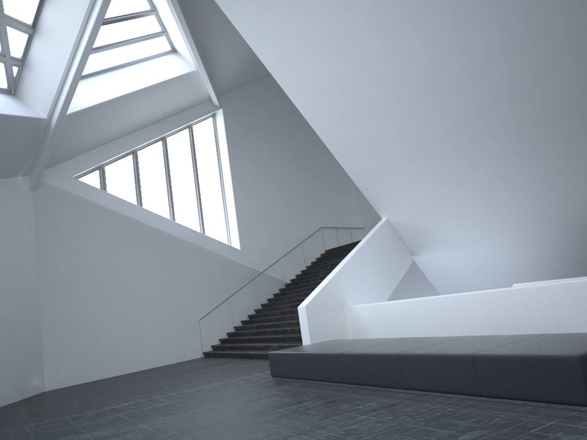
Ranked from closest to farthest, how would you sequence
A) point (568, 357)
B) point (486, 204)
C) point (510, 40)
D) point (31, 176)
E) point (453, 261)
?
point (568, 357) → point (510, 40) → point (486, 204) → point (31, 176) → point (453, 261)

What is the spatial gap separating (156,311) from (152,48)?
28.4 feet

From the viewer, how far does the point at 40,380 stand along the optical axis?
1351cm

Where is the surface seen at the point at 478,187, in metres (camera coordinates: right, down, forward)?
(4.54, -0.81, 12.49)

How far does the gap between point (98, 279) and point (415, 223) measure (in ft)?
32.6

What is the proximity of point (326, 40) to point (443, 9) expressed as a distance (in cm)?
301

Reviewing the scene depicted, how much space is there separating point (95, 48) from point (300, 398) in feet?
38.6

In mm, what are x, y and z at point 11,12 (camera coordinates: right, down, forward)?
(-6152, -4537, 11100)

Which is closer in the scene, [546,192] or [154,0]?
[546,192]

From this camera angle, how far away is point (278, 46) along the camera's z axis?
39.8 feet

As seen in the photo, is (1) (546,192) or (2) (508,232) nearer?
(1) (546,192)

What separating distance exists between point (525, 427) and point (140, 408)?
6.35 metres

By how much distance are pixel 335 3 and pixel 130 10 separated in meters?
7.40

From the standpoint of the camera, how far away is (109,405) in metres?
9.40

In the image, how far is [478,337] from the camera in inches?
269

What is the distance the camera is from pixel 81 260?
596 inches

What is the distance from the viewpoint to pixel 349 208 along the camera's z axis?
25.8 m

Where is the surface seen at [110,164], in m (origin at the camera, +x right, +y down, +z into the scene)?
(-6.17, -1.89, 17.17)

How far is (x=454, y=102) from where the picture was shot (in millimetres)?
10400

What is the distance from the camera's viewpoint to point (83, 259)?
1522cm

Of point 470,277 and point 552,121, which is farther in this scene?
point 470,277

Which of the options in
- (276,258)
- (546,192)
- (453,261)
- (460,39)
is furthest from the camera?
(276,258)

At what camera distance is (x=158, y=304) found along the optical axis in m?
16.7
